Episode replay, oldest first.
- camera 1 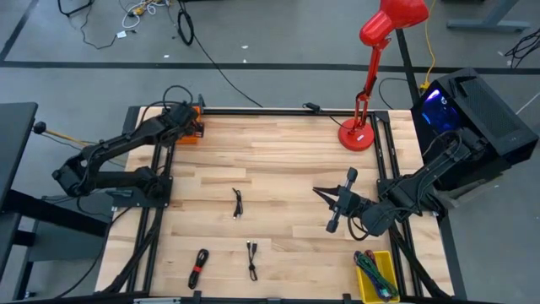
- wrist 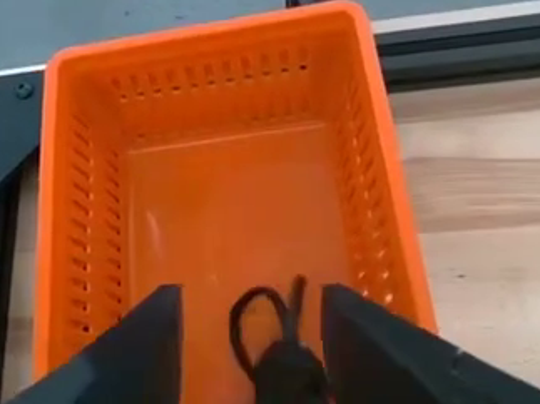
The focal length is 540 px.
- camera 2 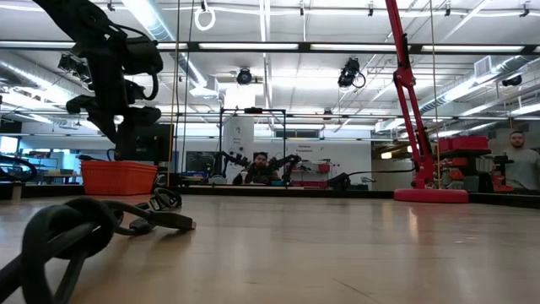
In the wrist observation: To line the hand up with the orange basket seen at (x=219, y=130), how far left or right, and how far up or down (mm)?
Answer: 5 millimetres to the left / 12 millimetres up.
